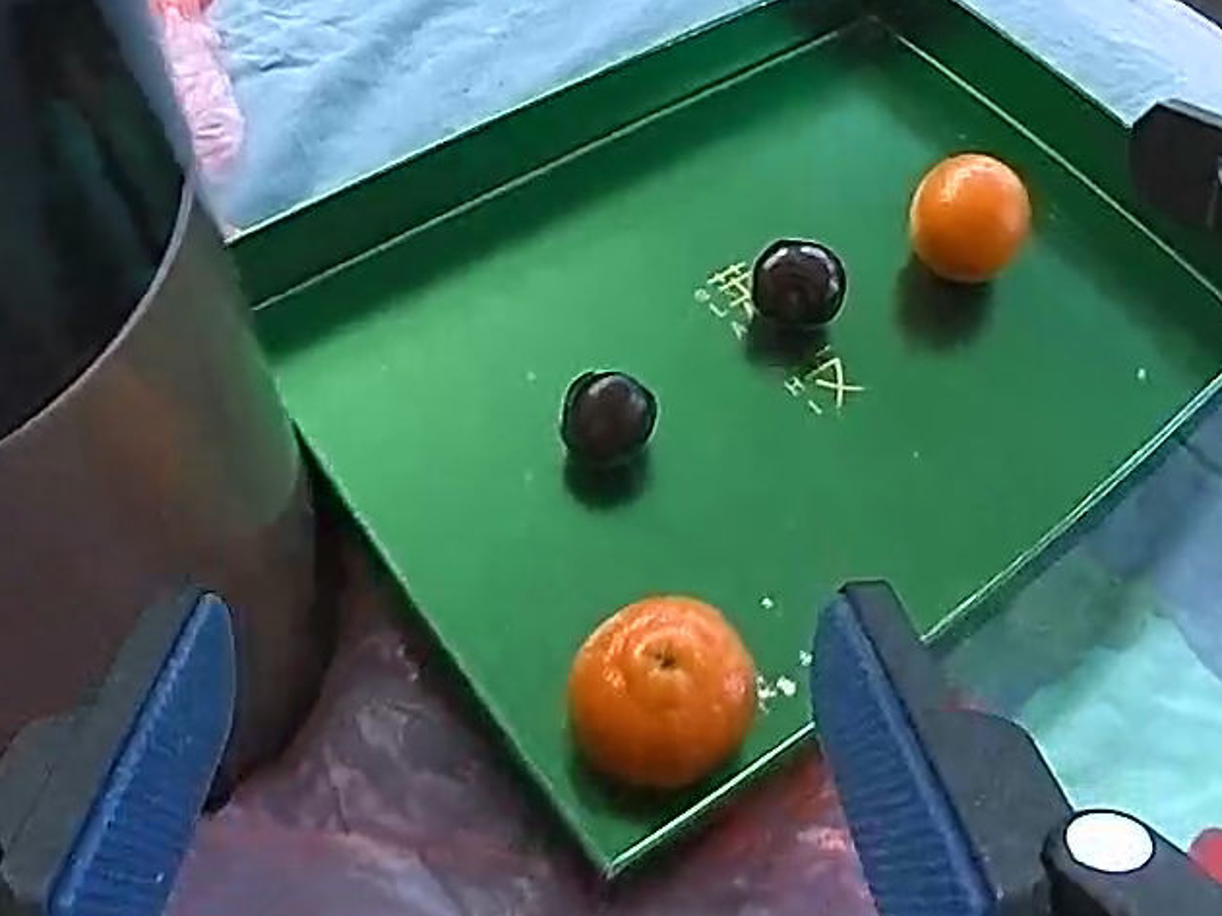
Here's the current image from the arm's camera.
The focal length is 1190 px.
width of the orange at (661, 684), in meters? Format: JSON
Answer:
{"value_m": 0.04}
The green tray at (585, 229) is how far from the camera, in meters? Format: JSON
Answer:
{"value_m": 0.40}
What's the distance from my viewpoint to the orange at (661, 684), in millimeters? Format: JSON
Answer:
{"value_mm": 257}
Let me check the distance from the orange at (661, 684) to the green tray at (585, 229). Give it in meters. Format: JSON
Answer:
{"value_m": 0.18}
